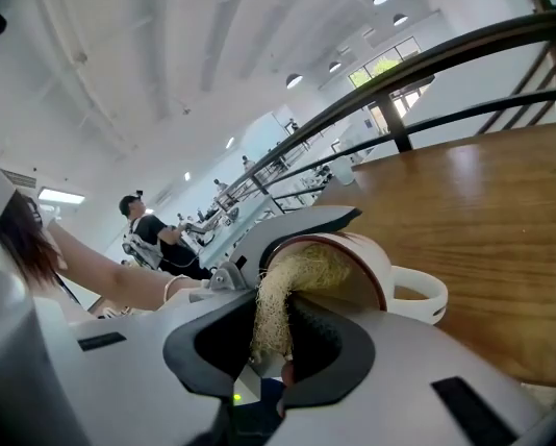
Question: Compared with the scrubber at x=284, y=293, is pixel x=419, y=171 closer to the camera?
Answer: no

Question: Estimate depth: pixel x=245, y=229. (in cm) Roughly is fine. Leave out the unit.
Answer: 121

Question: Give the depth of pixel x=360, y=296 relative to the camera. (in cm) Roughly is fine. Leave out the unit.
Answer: 9

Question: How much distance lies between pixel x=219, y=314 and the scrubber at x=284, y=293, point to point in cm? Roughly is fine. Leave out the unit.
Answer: 4

